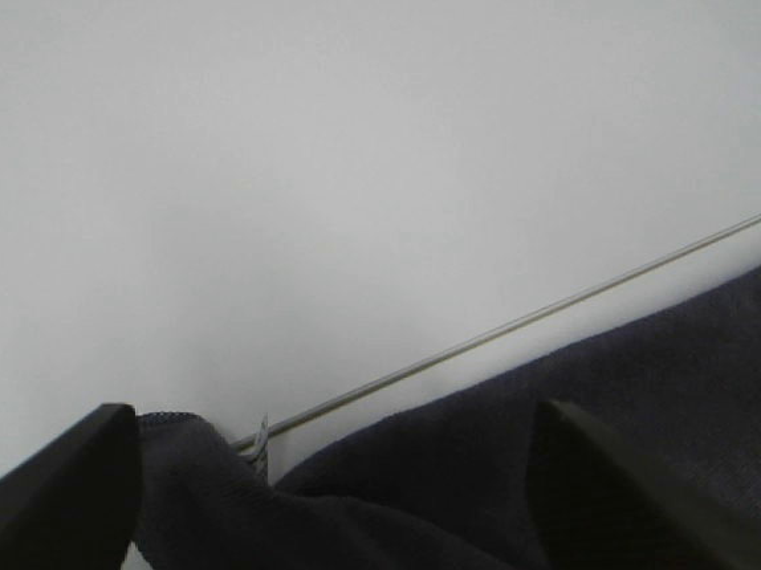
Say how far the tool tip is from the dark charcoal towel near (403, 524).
around 113 mm
